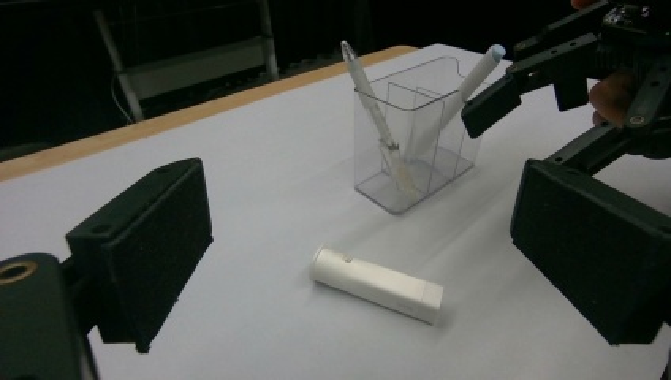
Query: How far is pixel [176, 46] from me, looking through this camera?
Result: Roughly 194.1 centimeters.
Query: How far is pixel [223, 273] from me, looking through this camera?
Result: Roughly 26.6 centimeters.
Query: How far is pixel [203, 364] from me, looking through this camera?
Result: Roughly 20.8 centimeters.
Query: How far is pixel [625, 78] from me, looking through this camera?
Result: Roughly 20.9 centimeters.
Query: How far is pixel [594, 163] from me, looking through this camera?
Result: Roughly 17.0 centimeters.
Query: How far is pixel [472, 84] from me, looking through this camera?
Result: Roughly 27.4 centimeters.
